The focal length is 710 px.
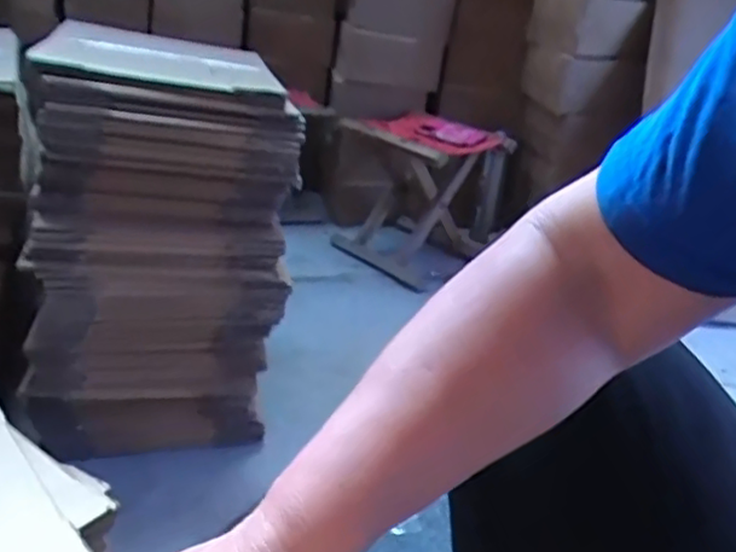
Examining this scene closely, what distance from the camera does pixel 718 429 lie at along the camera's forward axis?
0.443 m

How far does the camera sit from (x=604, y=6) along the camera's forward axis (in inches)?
61.75

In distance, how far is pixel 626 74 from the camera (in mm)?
1636

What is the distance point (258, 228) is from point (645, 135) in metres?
0.667

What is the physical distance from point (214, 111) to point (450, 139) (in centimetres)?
86.3

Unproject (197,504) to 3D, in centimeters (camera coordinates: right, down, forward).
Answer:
(-22.5, 30.2, 93.7)

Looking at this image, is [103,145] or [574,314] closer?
[574,314]

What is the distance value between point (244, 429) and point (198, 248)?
0.945 ft

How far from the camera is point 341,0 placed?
6.331 feet

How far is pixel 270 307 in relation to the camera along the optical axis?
947mm

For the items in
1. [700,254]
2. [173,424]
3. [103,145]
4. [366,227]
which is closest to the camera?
[700,254]

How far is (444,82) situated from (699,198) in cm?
159.0

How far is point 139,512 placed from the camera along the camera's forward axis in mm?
905

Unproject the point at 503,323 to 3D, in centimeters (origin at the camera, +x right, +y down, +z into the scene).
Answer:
(6.4, 2.2, 33.7)

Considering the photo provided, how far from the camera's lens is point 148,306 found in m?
0.912

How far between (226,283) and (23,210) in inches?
11.70

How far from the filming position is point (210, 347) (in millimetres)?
952

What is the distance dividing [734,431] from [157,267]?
0.679 metres

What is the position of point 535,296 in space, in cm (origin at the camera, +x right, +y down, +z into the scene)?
(8.0, 1.0, 34.0)

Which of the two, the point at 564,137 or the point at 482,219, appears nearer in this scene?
the point at 564,137

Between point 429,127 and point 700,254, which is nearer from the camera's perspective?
point 700,254

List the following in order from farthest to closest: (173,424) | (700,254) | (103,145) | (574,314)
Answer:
(173,424) → (103,145) → (574,314) → (700,254)

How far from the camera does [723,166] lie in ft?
0.952
